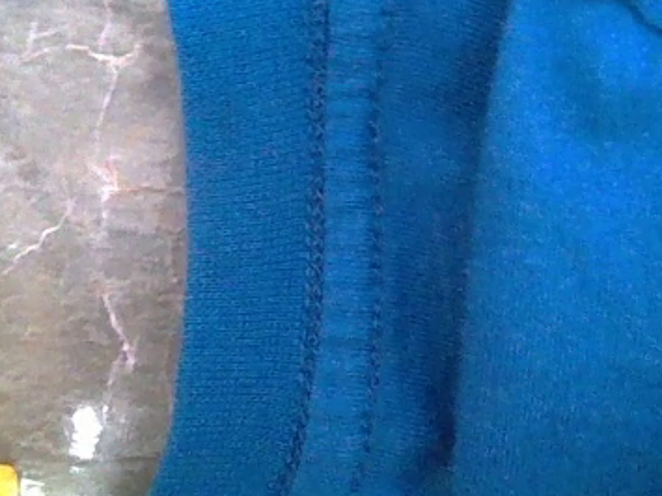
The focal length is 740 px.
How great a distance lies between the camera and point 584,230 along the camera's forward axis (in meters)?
0.08

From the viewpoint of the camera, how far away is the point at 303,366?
93 millimetres

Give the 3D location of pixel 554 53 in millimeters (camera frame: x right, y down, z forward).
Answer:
(26, -22, 82)

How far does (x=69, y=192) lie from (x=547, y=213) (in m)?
0.06

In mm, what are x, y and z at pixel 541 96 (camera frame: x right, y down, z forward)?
(24, -17, 82)

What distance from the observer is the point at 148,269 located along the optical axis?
9.2cm

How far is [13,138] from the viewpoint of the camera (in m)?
0.09

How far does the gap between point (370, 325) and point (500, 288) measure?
0.057ft

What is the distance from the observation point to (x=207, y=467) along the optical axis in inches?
3.69

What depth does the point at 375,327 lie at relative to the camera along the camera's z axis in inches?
3.66

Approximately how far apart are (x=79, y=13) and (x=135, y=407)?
0.161ft

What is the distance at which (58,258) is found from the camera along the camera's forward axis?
0.09m

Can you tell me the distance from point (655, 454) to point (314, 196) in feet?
0.17

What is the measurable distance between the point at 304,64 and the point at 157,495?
5.6cm

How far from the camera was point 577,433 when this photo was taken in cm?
8.8

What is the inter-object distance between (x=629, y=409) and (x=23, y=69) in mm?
82

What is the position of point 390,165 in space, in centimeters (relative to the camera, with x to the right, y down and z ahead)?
(0.7, -1.0, 8.9)

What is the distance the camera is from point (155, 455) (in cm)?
9.8
